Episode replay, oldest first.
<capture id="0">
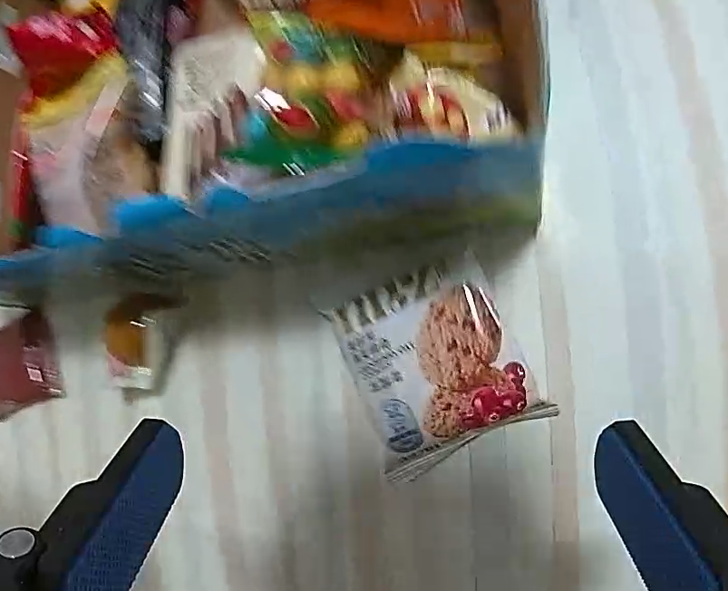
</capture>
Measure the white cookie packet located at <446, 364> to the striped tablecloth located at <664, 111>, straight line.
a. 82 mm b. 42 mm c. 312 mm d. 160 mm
d.
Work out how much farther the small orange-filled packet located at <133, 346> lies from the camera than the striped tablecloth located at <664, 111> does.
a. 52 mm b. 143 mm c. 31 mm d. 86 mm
a.
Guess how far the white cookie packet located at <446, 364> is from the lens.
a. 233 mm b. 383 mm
a.
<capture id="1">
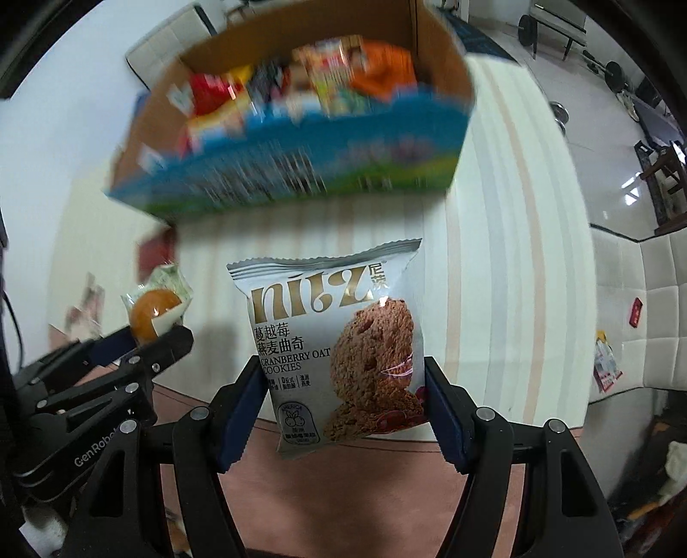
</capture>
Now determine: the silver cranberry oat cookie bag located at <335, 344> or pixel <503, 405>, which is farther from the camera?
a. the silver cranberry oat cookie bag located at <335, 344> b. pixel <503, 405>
b.
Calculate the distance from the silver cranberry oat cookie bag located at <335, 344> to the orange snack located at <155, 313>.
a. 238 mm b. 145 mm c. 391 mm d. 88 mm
d.
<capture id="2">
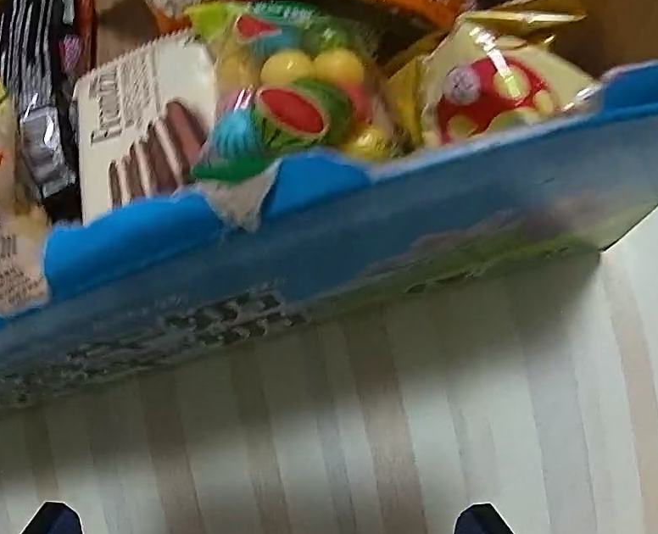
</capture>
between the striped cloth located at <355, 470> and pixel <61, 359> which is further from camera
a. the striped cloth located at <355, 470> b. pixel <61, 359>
a.
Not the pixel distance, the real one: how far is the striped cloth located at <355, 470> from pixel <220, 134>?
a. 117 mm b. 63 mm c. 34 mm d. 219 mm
a.
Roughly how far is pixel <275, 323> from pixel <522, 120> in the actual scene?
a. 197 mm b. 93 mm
b.
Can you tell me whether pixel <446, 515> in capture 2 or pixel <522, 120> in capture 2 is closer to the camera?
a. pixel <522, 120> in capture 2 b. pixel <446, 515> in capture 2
a.
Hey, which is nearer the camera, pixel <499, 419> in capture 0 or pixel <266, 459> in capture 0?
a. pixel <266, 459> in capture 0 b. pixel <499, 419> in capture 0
b.
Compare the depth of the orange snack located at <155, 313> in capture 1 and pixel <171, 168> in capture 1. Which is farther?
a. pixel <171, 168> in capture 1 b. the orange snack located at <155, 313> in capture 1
a.
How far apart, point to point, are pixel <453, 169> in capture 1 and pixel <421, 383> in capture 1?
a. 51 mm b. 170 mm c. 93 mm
b.
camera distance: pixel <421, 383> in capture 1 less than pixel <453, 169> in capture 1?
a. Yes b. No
a.
